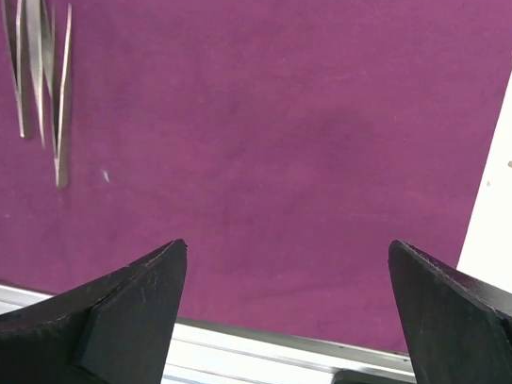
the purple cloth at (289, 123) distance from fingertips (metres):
0.134
